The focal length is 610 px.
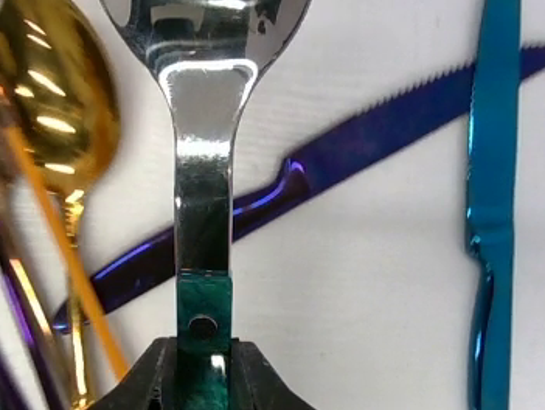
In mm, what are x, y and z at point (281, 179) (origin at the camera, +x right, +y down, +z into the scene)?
(3, -9, 226)

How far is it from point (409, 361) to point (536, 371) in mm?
60

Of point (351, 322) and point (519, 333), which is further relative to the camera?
point (519, 333)

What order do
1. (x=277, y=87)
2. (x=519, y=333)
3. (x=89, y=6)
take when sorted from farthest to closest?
(x=519, y=333) > (x=277, y=87) > (x=89, y=6)

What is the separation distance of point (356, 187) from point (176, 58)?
0.131m

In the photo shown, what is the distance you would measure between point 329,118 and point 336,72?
0.64 inches

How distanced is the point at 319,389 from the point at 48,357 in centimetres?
10.7

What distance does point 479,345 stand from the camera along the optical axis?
0.256 m

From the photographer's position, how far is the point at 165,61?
11.6 centimetres

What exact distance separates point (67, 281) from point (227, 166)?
114 mm

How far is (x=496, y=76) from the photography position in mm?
241

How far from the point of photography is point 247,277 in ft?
0.752

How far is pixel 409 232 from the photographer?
244 millimetres

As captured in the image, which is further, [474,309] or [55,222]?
[474,309]

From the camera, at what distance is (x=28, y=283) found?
0.205 m

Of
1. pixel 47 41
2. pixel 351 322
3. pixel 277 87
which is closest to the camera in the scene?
pixel 47 41

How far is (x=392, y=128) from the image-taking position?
0.768 feet

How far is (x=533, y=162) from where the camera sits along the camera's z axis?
253 millimetres

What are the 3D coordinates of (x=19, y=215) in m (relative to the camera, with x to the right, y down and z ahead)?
(-0.087, 0.003, 0.204)

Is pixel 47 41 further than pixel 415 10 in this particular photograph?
No

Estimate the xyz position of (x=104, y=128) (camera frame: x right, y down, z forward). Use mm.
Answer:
(-52, -24, 190)

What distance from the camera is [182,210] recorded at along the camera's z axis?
123 mm

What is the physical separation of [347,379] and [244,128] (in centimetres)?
10.8
